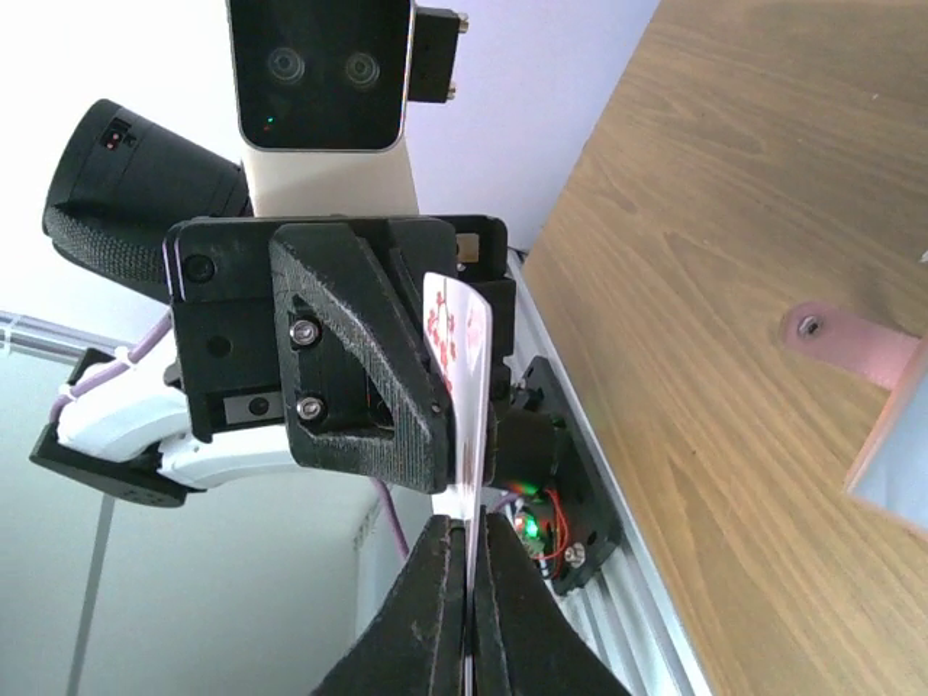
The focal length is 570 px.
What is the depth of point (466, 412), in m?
0.092
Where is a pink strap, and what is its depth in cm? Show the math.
Pixel: (822, 332)
Endpoints: (837, 365), (857, 317)
Size in pixels = sqrt((857 - 837)^2 + (365 - 317)^2) = 52 px
Actual size ≈ 2.2 cm
Depth = focal length * actual size / size in pixels = 570 * 2.2 / 52 = 24.1 cm
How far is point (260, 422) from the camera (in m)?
0.169
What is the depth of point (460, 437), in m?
0.096
